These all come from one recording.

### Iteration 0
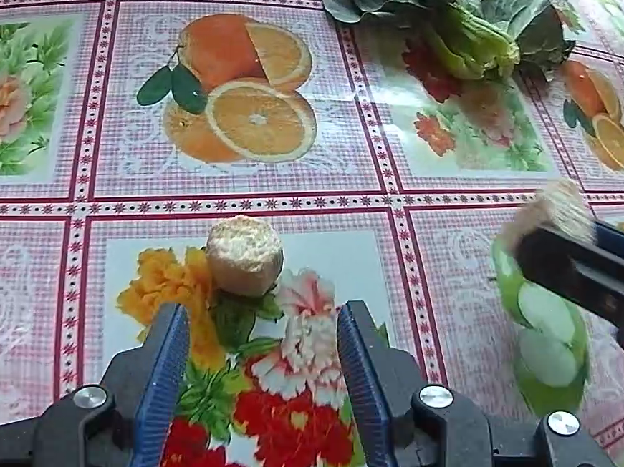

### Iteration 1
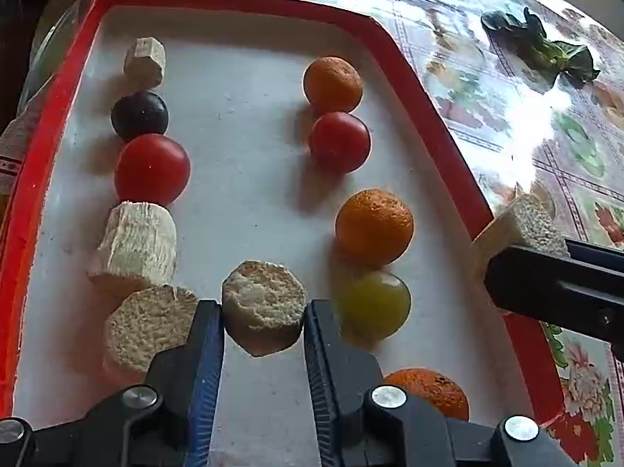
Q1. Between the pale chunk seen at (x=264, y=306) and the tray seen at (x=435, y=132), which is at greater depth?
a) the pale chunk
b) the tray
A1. b


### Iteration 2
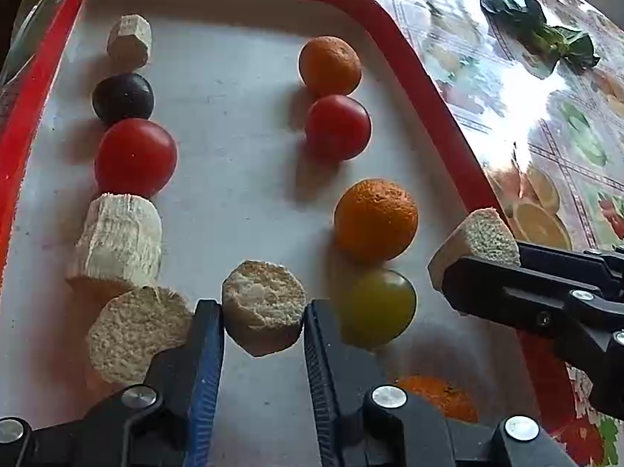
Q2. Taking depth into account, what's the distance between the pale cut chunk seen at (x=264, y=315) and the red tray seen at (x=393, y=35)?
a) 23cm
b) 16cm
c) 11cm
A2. a

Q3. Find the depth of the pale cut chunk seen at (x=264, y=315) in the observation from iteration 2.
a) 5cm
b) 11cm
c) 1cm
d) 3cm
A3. b

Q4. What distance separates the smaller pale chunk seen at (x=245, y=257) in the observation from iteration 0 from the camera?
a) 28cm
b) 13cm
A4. b

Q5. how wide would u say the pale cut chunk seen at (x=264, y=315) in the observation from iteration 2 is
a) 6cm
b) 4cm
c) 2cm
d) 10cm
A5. c

